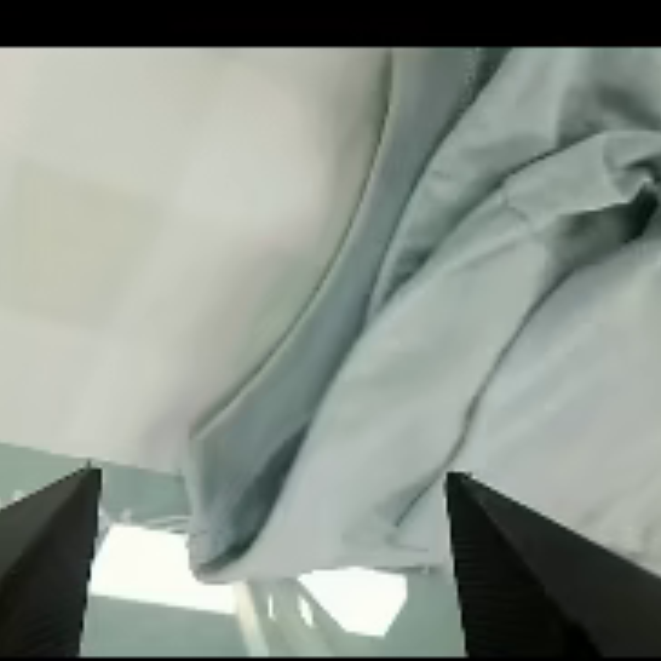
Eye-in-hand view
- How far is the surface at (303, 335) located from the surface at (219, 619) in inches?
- Roughly 4.8 inches in a straight line.
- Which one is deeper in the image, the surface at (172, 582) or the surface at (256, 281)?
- It's the surface at (172, 582).
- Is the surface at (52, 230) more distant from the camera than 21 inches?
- no
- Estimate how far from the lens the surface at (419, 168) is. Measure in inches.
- Its depth is about 10.5 inches.
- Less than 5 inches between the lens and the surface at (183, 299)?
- no
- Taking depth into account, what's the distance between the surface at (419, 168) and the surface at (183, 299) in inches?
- Looks like 3.2 inches.
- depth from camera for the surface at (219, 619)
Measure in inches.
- The depth is 12.6 inches.
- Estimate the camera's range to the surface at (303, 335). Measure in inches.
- Roughly 10.8 inches from the viewpoint.
